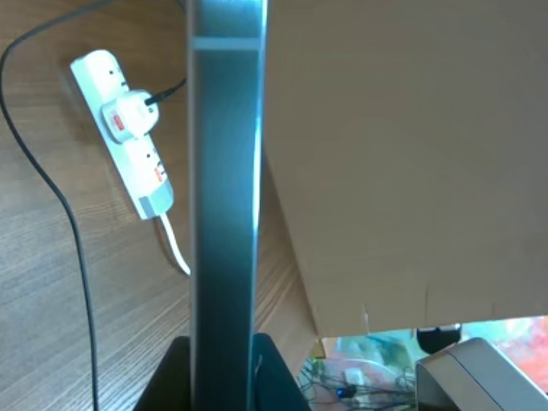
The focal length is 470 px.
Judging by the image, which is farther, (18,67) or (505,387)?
(18,67)

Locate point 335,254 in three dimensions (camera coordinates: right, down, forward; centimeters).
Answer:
(11.8, 9.7, 95.0)

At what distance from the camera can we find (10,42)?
435 mm

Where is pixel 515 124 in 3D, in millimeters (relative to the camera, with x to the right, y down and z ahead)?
(382, -129, 786)

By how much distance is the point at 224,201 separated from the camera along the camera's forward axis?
5.2 cm

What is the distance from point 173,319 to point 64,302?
17.4 cm

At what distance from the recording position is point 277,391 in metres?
0.07

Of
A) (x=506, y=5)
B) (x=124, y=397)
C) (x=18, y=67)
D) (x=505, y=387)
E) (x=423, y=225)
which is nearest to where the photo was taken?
(x=505, y=387)

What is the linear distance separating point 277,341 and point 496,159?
477 mm

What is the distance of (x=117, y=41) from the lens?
0.59m

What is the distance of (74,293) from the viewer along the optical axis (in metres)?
0.45

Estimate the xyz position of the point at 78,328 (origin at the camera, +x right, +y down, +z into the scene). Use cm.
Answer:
(-19.3, 12.2, 44.6)

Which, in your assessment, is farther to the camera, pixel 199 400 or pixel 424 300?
pixel 424 300

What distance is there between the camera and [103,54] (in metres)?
0.52

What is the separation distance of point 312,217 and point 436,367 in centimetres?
80.2

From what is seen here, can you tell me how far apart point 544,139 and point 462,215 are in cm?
17.2

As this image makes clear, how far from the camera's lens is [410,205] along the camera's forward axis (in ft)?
2.86

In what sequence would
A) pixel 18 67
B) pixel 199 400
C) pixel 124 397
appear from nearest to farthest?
1. pixel 199 400
2. pixel 18 67
3. pixel 124 397

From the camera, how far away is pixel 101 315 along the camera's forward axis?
0.48 metres

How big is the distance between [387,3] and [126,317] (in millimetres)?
649

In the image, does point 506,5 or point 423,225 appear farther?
point 423,225

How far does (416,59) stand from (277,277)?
45.0cm

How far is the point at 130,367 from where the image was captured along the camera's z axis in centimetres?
49.9
